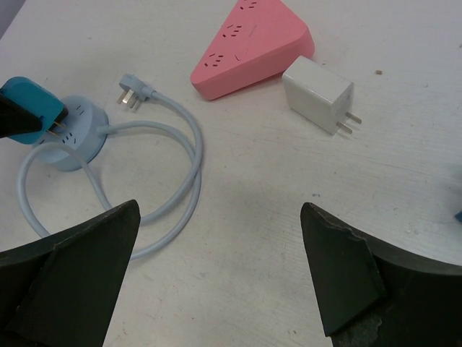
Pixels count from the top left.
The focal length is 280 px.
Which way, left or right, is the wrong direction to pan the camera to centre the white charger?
Left.
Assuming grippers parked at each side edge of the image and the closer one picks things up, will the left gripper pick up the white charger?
No.
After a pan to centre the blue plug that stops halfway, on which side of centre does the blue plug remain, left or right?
Left.
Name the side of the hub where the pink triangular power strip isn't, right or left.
Left.
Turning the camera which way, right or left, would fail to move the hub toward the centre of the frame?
Right.
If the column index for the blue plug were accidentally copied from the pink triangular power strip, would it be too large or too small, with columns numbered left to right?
Too large.
